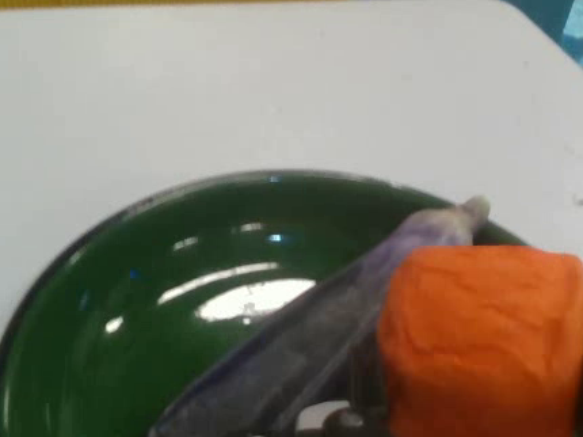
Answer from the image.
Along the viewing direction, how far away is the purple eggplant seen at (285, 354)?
Its depth is about 0.269 m.
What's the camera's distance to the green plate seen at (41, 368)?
Around 0.279 m.
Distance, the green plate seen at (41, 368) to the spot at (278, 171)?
They're about 0.134 m apart.
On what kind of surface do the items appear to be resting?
A white tabletop.
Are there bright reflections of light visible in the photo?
Yes, bright reflections of light are visible.
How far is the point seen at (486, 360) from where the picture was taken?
It's 0.160 m away.
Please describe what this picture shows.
A purple, eggplant-like object lies in a shiny green dish on a white surface, with a bright orange, block-like object in the foreground at the right.
